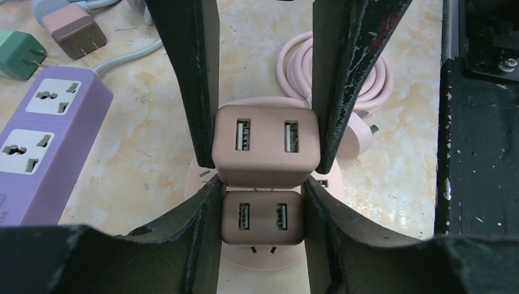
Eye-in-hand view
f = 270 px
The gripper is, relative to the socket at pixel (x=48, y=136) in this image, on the right.
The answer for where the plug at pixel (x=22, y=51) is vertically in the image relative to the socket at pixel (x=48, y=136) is up.
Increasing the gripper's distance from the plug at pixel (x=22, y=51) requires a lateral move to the right.
